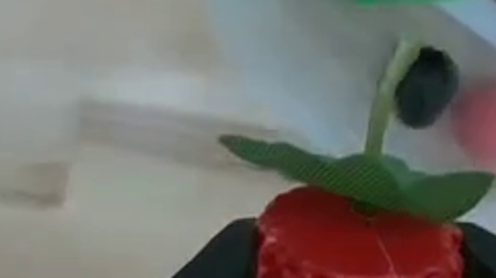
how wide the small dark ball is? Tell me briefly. Roughly 18 mm.
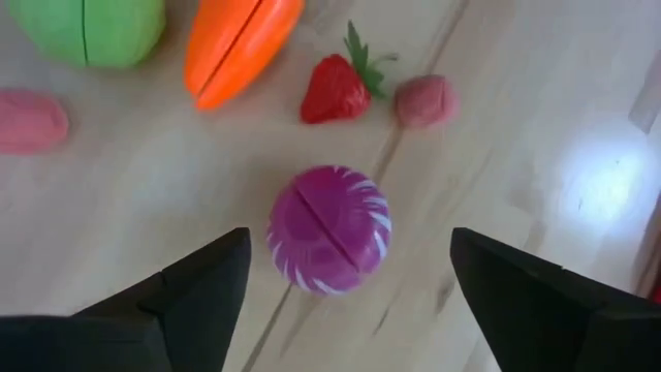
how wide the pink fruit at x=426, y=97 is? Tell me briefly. Roughly 30 mm.
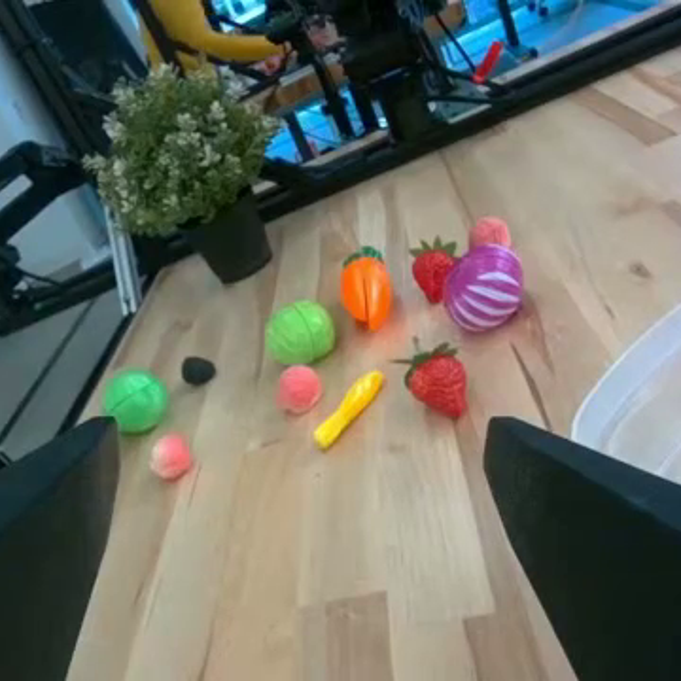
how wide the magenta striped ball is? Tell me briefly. Roughly 53 mm.
